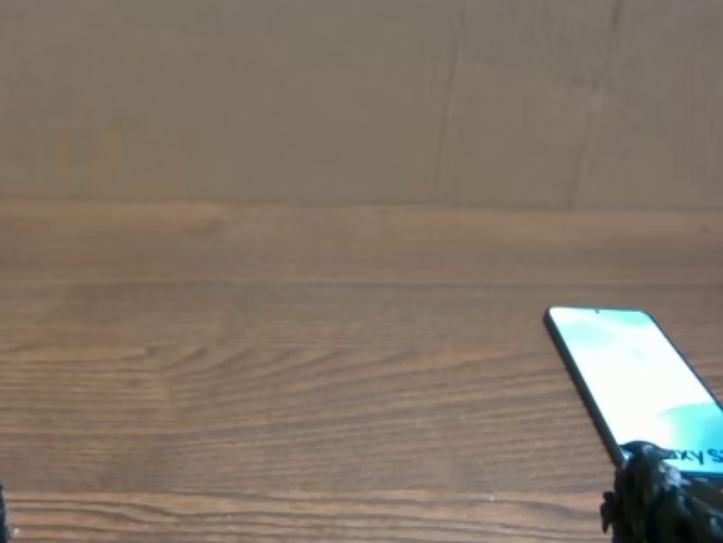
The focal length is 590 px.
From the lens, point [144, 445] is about 31.3cm away.
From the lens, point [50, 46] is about 52.2cm away.
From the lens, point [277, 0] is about 53.1cm away.
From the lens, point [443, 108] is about 59.6cm away.
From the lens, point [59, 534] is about 26.0cm away.
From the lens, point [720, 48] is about 60.4cm away.
